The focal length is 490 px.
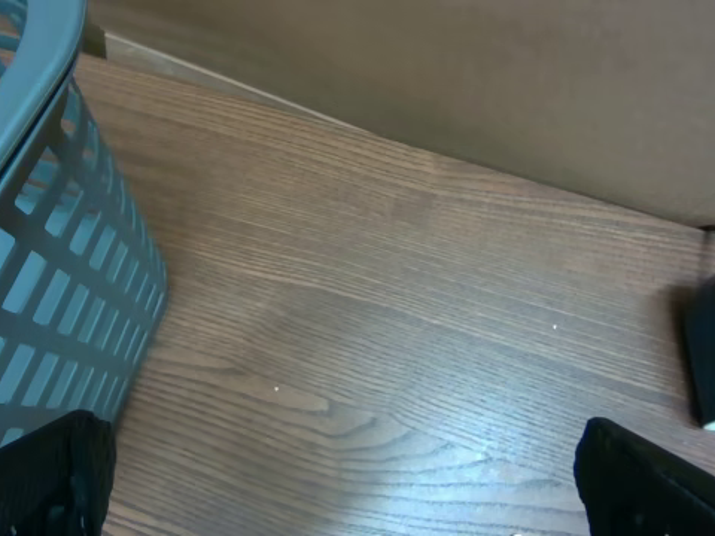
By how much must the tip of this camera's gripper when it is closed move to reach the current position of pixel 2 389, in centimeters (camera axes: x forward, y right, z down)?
(10.5, -14.8, 1.8)

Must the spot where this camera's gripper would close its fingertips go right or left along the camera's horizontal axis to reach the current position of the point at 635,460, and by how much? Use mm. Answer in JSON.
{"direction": "right", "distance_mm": 50}

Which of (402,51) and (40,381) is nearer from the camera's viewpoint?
(40,381)

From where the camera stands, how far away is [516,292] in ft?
1.412

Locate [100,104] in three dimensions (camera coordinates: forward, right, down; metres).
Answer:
(0.479, -0.261, -0.166)

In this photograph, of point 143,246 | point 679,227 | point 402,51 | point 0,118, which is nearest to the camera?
point 0,118

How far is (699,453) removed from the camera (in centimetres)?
39.0

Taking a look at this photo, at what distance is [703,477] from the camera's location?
0.071 m

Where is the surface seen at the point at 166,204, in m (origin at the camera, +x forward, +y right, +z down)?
(0.443, -0.178, -0.059)

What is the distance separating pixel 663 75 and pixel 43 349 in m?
0.411

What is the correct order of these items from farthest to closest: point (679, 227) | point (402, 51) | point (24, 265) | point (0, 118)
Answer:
point (679, 227)
point (402, 51)
point (24, 265)
point (0, 118)

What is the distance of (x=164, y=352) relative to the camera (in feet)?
1.298

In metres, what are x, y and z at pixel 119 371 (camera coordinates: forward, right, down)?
(0.324, -0.163, 0.071)

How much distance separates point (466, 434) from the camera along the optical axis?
1.265 feet

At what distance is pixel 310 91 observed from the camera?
0.483 m

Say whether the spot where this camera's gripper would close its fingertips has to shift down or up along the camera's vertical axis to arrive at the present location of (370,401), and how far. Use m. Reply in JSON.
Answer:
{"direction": "down", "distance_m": 0.073}

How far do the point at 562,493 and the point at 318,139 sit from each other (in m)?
0.373

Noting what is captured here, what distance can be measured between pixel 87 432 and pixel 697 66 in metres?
0.393

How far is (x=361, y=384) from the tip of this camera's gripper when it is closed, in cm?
30.6

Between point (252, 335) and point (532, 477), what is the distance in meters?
0.248

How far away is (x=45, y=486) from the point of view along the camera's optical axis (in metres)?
0.076

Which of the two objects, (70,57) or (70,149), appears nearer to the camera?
(70,57)

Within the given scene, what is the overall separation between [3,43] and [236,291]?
23.6 centimetres

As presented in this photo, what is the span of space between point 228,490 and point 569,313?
0.317 meters

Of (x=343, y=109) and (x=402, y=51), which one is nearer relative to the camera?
(x=402, y=51)

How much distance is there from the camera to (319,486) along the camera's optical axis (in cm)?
36.6

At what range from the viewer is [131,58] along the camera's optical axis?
51.1 centimetres
